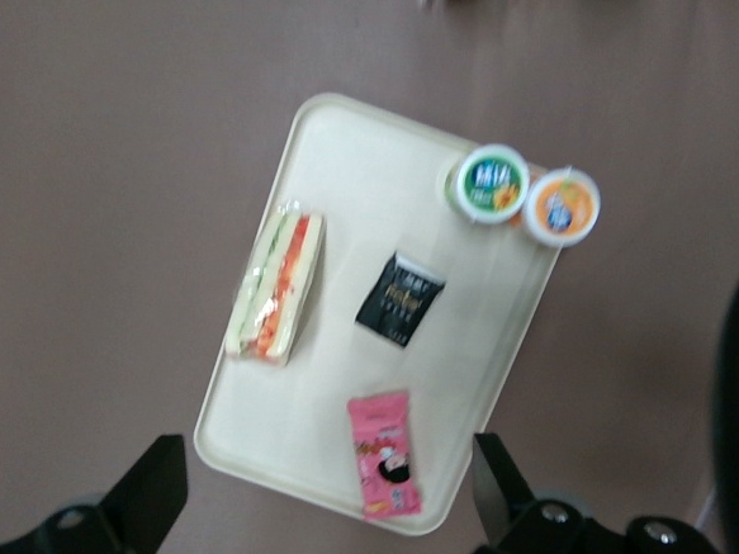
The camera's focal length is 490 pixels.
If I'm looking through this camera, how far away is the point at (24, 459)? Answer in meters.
0.505
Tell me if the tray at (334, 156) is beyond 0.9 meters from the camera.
No
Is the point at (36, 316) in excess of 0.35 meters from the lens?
Yes
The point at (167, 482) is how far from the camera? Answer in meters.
0.126
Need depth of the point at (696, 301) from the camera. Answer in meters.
0.462
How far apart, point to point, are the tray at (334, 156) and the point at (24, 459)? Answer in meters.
0.450
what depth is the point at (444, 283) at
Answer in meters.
0.435
